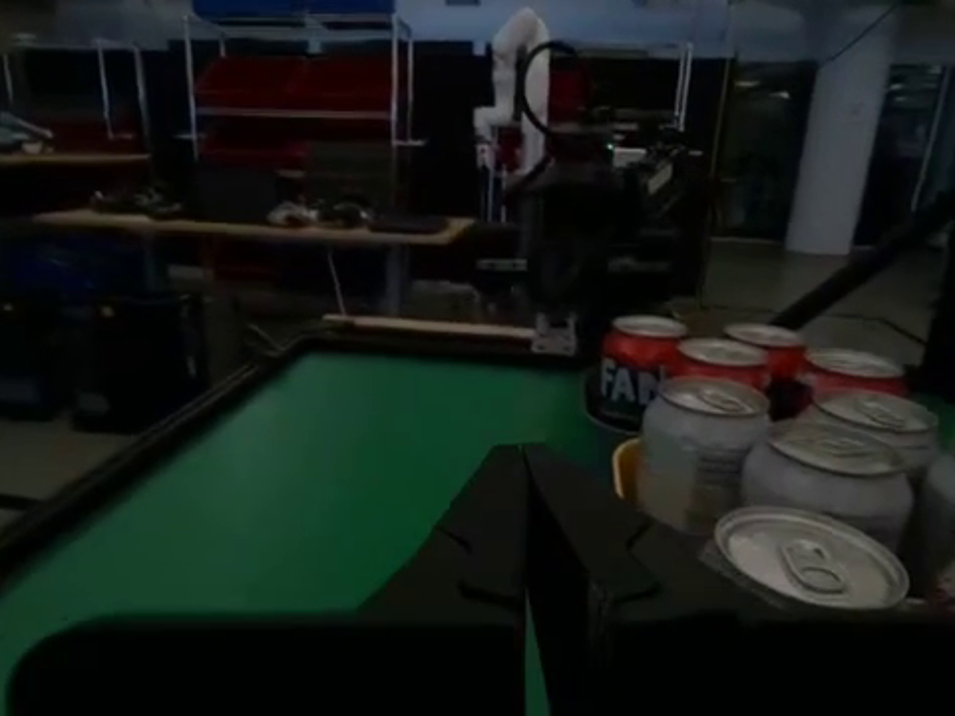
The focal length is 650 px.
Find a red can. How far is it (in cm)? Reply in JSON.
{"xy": [725, 358], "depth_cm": 38.8}
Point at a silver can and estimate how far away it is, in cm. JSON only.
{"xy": [818, 468], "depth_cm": 26.9}
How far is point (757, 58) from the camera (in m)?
4.06
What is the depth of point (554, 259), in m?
0.56
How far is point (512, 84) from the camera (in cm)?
244.9
